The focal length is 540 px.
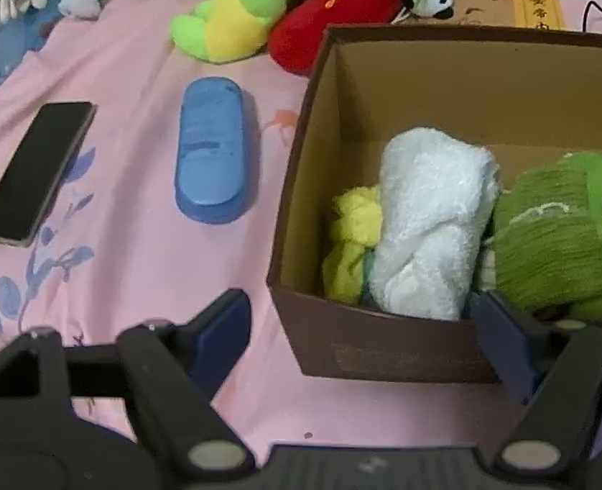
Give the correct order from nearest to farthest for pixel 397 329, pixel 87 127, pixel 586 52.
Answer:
pixel 397 329
pixel 586 52
pixel 87 127

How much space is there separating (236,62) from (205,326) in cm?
46.7

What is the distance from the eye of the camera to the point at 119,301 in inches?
15.29

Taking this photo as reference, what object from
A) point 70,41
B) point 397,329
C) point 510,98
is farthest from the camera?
point 70,41

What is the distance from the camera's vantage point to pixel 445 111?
39.1cm

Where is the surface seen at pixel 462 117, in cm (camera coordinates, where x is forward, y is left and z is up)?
(39.3, -12.5, 9.8)

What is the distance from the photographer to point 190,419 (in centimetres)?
7.4

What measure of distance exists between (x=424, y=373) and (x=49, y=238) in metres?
0.329

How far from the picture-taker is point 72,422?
0.069 meters

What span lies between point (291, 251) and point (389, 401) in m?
0.110

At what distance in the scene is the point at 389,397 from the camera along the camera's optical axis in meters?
0.308

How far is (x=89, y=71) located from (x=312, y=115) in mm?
358

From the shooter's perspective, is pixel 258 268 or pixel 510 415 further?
pixel 258 268

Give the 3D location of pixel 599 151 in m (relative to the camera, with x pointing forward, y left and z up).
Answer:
(0.394, -0.249, 0.074)

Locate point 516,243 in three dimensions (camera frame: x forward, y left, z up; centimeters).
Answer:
(24.7, -10.5, -0.1)

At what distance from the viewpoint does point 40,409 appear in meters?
0.071

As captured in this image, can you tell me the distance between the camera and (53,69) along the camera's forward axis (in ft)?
1.830

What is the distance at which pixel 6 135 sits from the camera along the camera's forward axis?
513mm

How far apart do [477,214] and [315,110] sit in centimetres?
12.0

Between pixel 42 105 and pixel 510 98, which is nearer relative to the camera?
pixel 510 98

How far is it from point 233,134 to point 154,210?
9.1cm

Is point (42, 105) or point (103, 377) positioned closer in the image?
point (103, 377)

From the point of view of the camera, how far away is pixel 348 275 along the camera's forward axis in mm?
334
